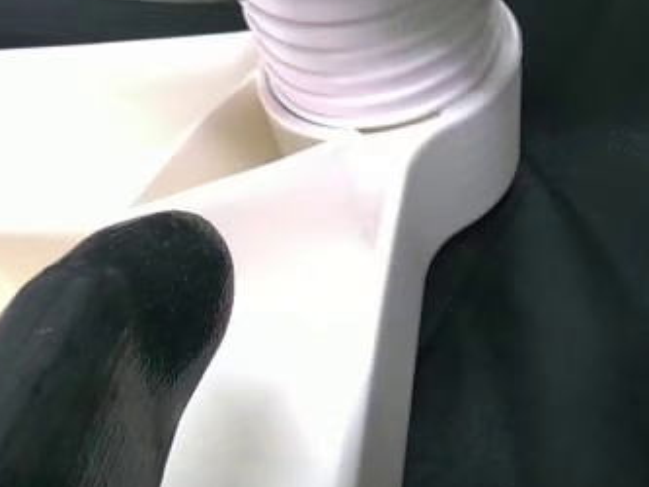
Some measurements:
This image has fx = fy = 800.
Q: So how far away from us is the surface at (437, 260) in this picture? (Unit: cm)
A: 19.2 cm.
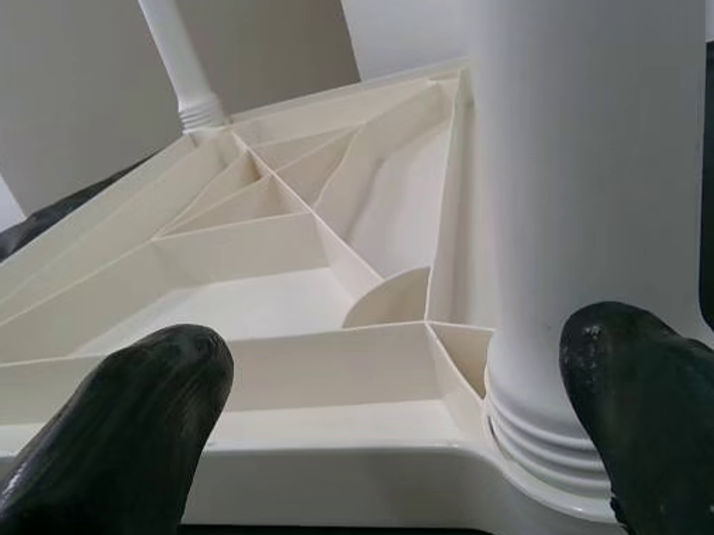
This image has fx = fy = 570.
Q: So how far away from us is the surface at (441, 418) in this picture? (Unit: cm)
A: 14.4 cm.
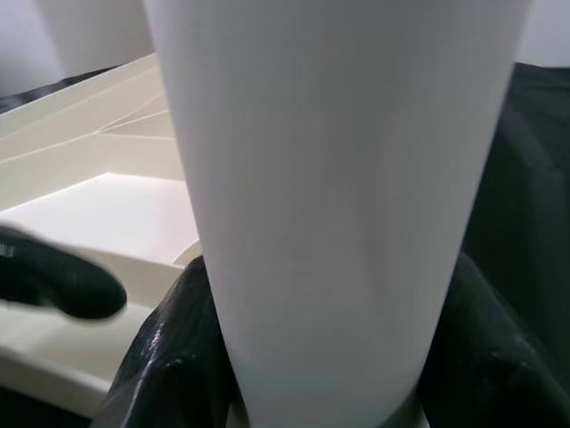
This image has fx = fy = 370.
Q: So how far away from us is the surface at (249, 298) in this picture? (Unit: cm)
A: 5.5 cm.
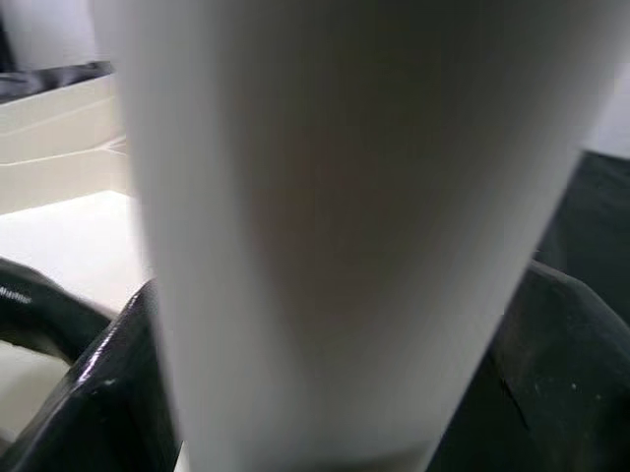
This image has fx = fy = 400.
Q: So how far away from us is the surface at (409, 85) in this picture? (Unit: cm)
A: 6.1 cm.
